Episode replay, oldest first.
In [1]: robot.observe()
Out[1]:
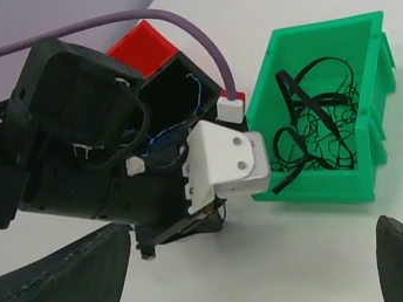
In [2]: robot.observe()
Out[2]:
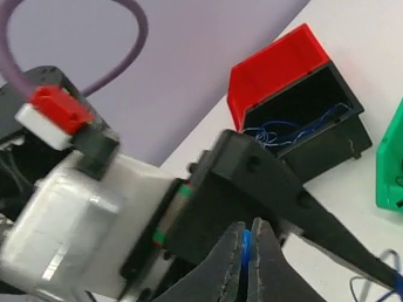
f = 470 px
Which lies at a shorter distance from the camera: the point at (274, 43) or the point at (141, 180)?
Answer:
The point at (141, 180) is nearer.
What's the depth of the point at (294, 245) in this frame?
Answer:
Somewhere near 565mm.
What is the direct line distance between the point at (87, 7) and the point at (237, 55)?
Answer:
I get 282mm.
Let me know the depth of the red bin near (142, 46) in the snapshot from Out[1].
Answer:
It's roughly 648mm from the lens.
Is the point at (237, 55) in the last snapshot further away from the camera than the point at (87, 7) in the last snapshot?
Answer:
yes
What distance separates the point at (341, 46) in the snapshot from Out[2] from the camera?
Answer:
About 756mm from the camera.
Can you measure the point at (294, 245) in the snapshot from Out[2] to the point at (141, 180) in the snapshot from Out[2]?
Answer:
400mm or so.
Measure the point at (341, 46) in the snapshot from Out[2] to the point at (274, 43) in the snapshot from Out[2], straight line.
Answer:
Roughly 128mm in a straight line.
